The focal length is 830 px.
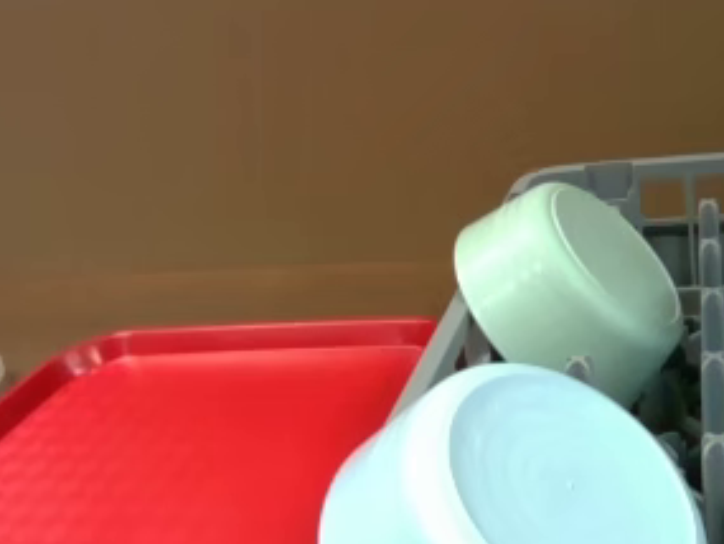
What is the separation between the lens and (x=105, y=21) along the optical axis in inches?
27.44

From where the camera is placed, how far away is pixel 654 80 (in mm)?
549

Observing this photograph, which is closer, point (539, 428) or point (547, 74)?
point (539, 428)

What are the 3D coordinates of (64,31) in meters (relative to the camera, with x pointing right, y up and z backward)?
(-0.227, 0.188, -0.715)

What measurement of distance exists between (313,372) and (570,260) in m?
0.25

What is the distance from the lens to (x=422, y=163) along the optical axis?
0.64m

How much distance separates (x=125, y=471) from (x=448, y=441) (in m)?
0.32

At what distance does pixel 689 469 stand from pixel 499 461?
170mm

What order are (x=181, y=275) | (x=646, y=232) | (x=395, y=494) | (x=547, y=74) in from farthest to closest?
1. (x=181, y=275)
2. (x=547, y=74)
3. (x=646, y=232)
4. (x=395, y=494)

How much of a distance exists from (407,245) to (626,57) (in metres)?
0.23

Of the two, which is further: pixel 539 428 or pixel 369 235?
pixel 369 235

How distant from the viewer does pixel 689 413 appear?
1.259ft

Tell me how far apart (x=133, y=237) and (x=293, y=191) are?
0.553 feet

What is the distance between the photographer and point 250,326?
0.59 metres

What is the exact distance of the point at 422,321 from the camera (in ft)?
1.78

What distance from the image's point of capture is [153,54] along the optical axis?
69.2 cm

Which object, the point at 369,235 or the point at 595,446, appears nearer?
the point at 595,446

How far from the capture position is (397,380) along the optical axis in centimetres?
51.1

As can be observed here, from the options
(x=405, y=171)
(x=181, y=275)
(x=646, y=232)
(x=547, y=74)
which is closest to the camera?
(x=646, y=232)

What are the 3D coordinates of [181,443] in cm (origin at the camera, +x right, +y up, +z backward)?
(-10.1, -10.0, -50.7)

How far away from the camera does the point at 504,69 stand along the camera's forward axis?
0.59 meters

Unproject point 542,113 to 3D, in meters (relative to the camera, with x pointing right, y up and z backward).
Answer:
(0.132, 0.115, -0.590)

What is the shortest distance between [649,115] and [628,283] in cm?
24.8
